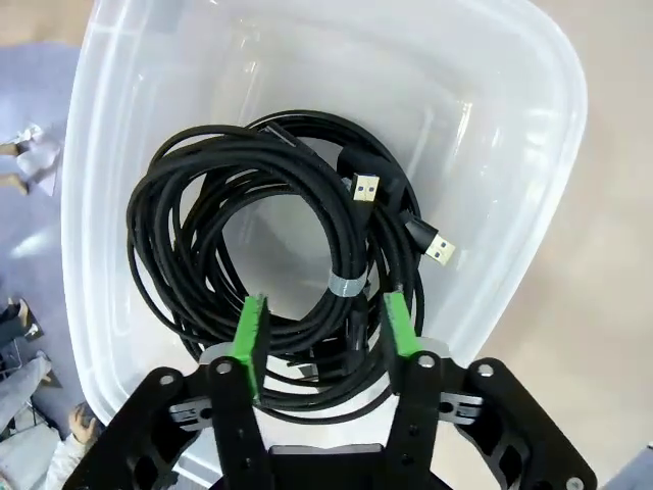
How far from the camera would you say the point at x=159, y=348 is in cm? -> 29.9 centimetres.
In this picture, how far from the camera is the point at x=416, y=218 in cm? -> 18.9 centimetres.
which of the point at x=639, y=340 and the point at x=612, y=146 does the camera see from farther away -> The point at x=639, y=340.
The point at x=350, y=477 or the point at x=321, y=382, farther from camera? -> The point at x=321, y=382.
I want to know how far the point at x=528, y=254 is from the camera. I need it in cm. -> 12.3 centimetres.
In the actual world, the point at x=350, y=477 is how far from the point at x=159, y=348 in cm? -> 27.6 centimetres.
